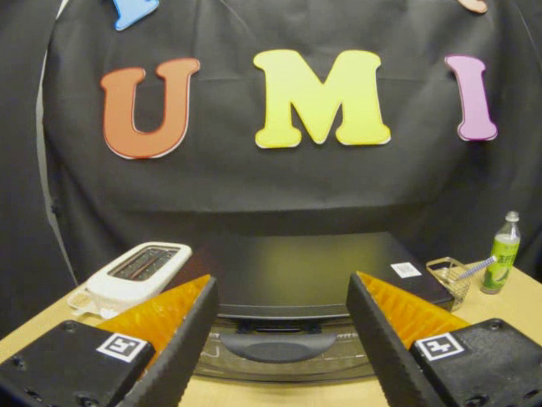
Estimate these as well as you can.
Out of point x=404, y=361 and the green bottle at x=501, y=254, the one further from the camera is the green bottle at x=501, y=254.
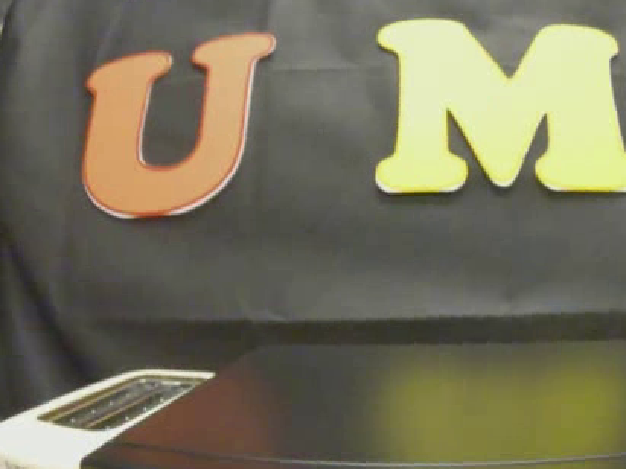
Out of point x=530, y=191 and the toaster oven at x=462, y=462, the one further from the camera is point x=530, y=191.
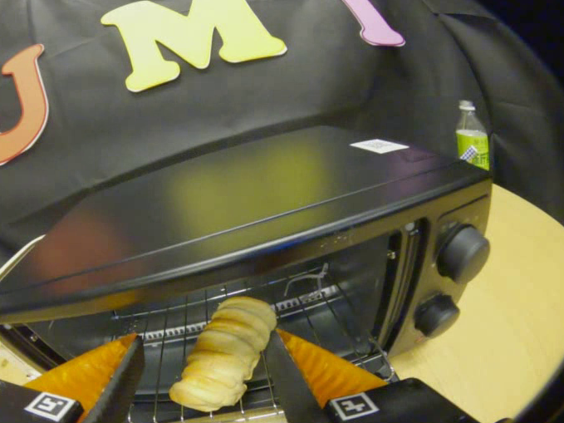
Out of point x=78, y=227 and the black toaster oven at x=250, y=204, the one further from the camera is point x=78, y=227.
